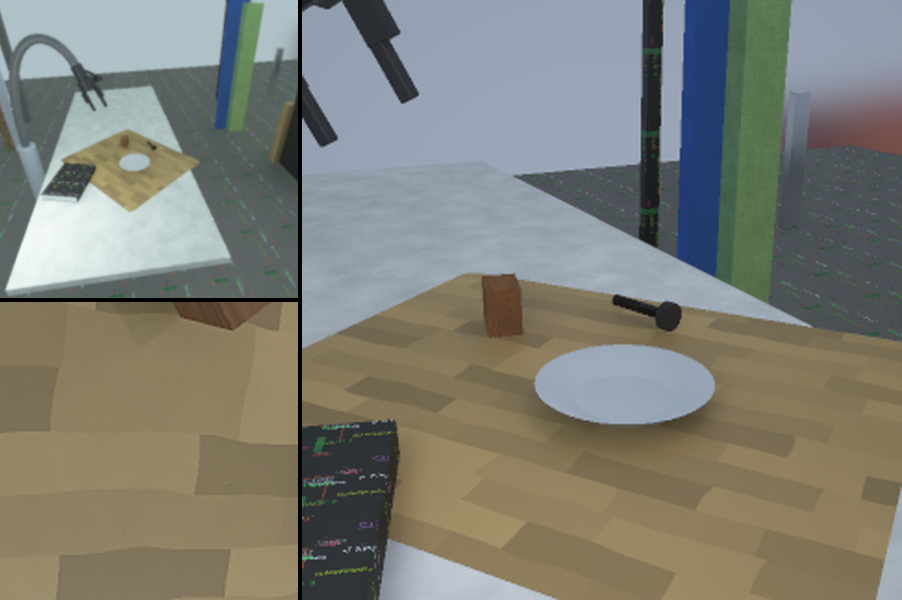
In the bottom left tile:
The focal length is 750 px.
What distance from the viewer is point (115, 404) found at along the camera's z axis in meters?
0.342

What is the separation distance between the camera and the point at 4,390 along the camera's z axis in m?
0.318

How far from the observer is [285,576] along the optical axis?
0.414 metres

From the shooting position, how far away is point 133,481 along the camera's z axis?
1.171 ft
